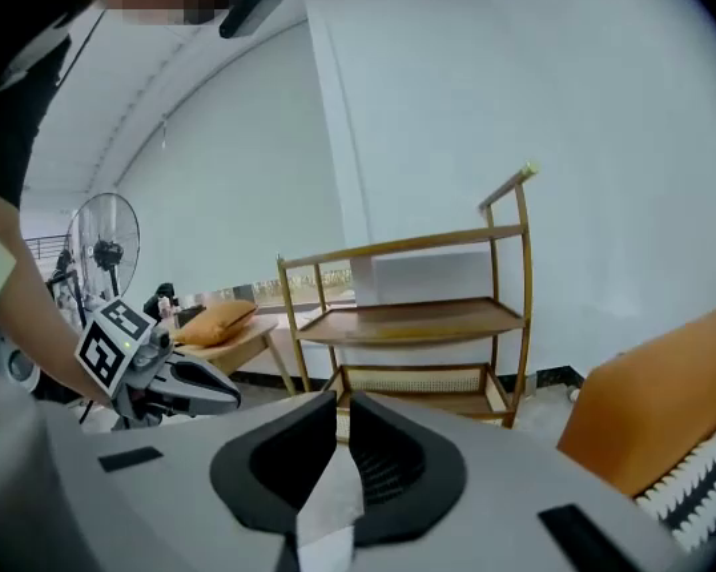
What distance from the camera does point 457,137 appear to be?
1.995ft

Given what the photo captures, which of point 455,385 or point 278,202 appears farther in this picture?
point 278,202

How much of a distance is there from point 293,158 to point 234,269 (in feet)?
2.287

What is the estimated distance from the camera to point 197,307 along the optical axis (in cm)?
90.9

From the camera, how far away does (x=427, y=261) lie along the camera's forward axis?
2.293 ft

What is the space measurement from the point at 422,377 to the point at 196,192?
170.1cm

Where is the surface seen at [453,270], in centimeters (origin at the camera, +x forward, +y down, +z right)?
(68.1, -5.7, 33.8)

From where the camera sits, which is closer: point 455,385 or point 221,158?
point 455,385

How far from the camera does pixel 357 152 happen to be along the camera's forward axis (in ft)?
2.323

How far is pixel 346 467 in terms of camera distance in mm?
492

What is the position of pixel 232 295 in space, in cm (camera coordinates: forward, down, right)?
(124.8, 6.1, -87.0)

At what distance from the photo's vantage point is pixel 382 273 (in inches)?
29.14

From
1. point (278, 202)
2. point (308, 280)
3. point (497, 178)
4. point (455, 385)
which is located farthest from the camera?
point (308, 280)

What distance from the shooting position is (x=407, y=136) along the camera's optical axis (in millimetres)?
653

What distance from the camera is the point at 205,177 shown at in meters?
1.028

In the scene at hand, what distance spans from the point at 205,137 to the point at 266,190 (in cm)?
75.5

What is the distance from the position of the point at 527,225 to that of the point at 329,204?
75.4 centimetres

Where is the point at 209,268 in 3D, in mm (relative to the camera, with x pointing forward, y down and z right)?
(1130, -129, -967)

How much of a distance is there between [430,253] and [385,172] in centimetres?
34.5

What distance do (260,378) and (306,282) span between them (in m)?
0.621

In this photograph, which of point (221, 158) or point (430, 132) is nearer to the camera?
point (430, 132)

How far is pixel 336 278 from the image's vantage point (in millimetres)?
885

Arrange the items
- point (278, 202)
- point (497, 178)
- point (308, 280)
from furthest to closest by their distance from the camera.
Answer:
point (308, 280) → point (278, 202) → point (497, 178)
